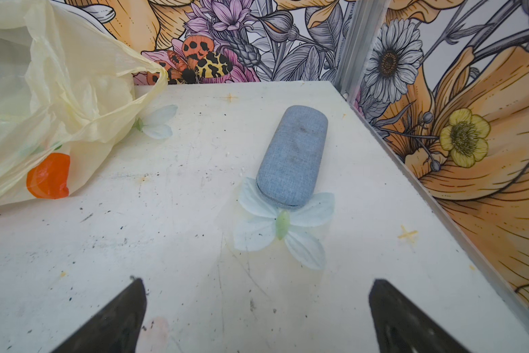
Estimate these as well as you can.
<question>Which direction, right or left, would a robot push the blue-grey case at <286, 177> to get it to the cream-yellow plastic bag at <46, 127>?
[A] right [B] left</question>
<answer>[B] left</answer>
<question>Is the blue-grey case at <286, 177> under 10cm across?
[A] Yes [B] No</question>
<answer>[A] Yes</answer>
